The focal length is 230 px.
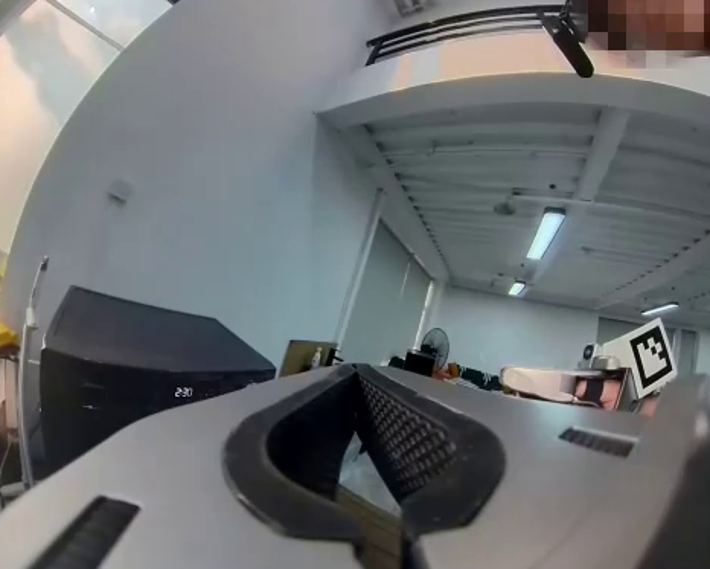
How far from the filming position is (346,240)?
2138mm

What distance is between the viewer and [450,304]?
586.7cm

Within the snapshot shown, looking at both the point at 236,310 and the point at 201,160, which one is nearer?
the point at 201,160

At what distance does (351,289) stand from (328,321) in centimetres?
40.8

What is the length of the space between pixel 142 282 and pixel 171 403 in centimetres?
77.4

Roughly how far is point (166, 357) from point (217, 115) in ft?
3.920

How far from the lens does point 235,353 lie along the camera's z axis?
725mm

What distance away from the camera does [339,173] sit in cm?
183.1

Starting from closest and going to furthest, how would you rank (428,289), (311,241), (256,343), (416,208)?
(256,343)
(311,241)
(416,208)
(428,289)

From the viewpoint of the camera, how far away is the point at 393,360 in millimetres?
4473

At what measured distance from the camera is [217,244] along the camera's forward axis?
1.151 metres

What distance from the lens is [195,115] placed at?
0.830 meters

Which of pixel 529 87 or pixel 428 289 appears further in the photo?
pixel 428 289

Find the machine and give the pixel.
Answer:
(124,377)

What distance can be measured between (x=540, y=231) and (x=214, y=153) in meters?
2.792

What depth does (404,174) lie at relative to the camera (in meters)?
2.346

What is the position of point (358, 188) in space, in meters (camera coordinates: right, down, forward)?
(0.038, -0.940, 2.121)

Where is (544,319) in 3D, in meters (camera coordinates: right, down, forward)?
(4.647, 0.987, 4.767)
